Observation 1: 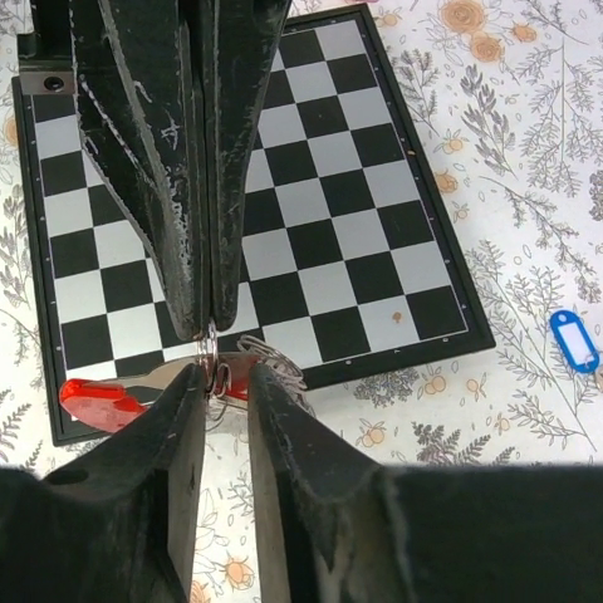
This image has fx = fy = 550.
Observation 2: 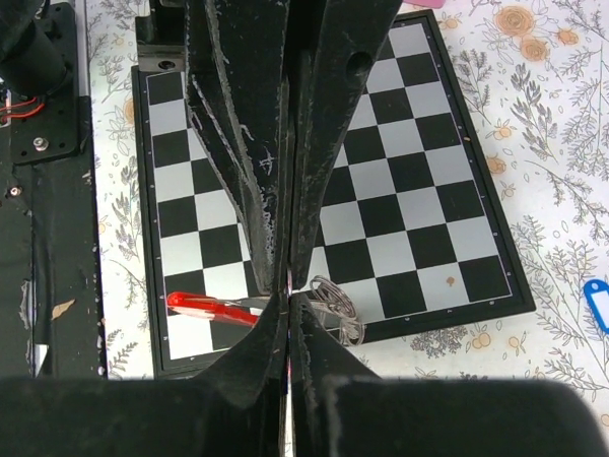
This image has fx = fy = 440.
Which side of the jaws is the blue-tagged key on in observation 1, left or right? right
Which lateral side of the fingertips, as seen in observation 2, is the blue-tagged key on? right
